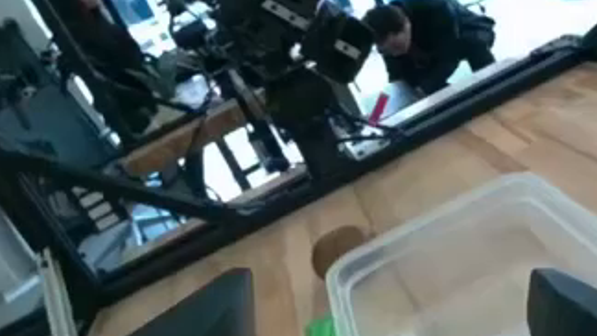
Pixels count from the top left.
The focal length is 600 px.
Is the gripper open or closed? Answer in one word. Open
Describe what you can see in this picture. A clear plastic container sits on a light wooden surface, with dark gripper fingers at the bottom edge and a bit of something green beside the container. Behind a black frame there is dark mechanical equipment with cables, and a person in dark clothes is leaning forward in the bright background.
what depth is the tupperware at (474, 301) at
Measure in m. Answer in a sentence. The z-distance from the camera to the tupperware at (474, 301) is 0.429 meters.
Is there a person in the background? Yes, someone in dark clothes is leaning forward near the top of the picture.
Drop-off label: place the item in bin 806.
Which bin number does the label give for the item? Bin 806
